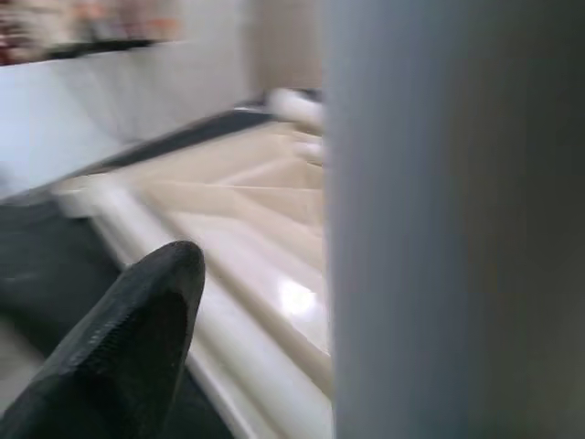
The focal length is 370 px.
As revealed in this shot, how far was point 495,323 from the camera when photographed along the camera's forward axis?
0.159ft

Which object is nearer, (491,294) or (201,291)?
(491,294)

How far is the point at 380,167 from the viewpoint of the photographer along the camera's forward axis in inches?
1.81

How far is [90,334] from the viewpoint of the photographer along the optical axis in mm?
60

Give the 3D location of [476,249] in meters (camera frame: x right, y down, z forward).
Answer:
(0.022, 0.004, 0.046)

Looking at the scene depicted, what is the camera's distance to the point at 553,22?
0.037 meters

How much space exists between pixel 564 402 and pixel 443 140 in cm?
4.1

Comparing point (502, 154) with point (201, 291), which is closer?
point (502, 154)

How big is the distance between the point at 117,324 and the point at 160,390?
0.015 metres

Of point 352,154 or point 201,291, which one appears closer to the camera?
point 352,154

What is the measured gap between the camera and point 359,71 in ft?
0.143

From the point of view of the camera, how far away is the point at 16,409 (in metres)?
0.052

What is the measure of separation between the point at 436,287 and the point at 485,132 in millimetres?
20

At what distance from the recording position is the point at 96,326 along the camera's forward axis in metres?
0.061

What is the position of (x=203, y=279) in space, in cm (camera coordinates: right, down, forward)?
(-2.2, 1.6, 9.0)

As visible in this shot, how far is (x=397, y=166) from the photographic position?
45mm

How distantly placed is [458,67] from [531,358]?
3.9cm

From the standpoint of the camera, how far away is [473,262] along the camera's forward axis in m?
0.046

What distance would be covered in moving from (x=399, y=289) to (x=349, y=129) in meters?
0.023

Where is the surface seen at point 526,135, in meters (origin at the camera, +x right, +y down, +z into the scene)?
(0.025, -0.009, 0.041)

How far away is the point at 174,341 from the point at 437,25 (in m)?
0.068
